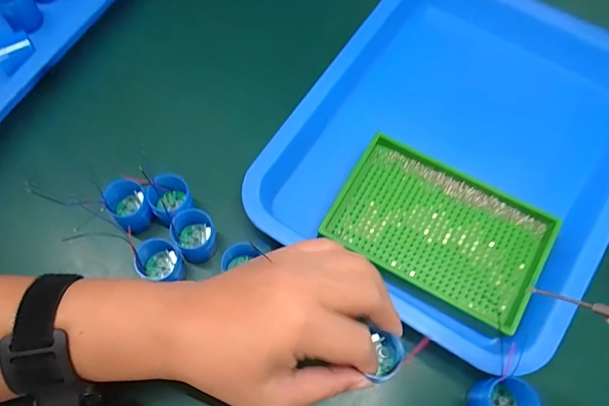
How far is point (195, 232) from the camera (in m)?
0.29
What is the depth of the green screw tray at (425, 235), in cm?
29.5
